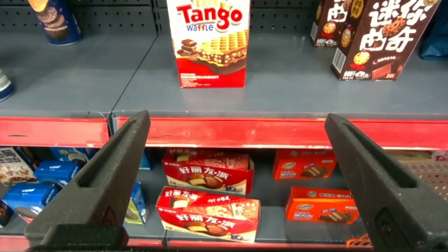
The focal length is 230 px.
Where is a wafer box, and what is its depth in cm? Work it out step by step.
Location: (212, 42)
Opposite edges: (172, 44), (248, 44)
Size in pixels = 248 - 172 = 76 px
True size ~ 9.1 cm
Depth = focal length * true size / size in pixels = 230 * 9.1 / 76 = 27.5 cm
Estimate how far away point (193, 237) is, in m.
0.52
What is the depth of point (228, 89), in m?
0.31
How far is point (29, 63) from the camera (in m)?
0.38
